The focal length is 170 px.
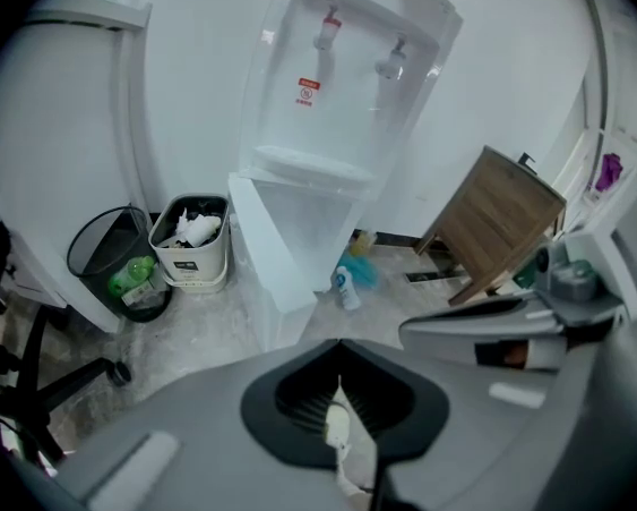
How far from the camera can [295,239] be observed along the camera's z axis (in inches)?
25.02

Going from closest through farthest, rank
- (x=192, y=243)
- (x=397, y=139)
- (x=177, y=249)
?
(x=397, y=139), (x=177, y=249), (x=192, y=243)

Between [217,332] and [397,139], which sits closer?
[397,139]

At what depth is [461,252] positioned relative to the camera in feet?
2.27

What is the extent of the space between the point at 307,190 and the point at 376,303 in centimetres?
52.6

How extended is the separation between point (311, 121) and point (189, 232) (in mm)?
396

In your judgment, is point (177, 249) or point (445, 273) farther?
point (445, 273)

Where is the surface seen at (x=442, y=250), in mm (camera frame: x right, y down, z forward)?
(888, -33, 1042)

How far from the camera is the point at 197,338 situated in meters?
0.41

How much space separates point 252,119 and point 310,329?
54.7 cm

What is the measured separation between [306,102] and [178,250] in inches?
15.94

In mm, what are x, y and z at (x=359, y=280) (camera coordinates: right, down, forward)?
(167, 103, 685)

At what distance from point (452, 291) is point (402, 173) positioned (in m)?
0.73

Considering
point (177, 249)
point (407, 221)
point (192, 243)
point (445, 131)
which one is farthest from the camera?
point (407, 221)

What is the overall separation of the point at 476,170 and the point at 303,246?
0.91 metres

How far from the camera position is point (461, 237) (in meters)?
0.69

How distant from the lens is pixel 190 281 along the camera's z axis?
0.43 meters

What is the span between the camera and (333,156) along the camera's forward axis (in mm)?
300

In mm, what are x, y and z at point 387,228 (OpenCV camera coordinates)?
(358, -143, 839)

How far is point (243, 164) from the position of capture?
0.27 meters

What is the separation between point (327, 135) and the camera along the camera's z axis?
0.27 metres

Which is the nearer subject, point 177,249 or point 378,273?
point 177,249

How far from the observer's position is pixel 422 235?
928 mm
